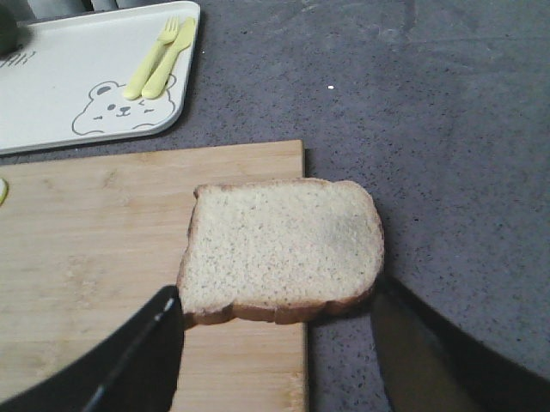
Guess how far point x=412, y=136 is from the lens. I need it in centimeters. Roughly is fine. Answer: ~38 cm.
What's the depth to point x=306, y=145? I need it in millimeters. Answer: ~391 mm.
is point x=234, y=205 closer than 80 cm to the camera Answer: Yes.
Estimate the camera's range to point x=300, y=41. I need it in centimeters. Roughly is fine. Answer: ~50 cm.
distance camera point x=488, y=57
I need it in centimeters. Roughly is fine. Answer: ~43 cm.
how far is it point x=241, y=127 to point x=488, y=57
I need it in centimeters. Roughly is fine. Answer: ~26 cm.
